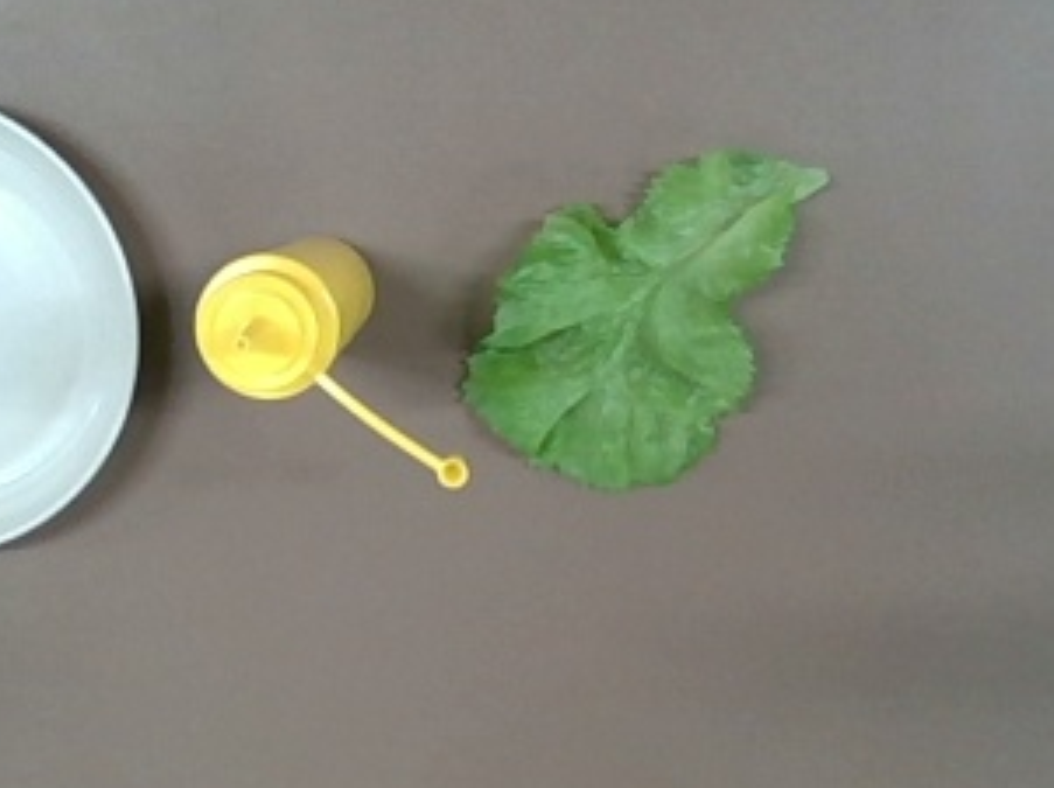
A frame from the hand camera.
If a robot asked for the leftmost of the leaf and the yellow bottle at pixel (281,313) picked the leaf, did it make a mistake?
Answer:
Yes.
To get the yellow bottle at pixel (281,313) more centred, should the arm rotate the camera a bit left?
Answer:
Yes.
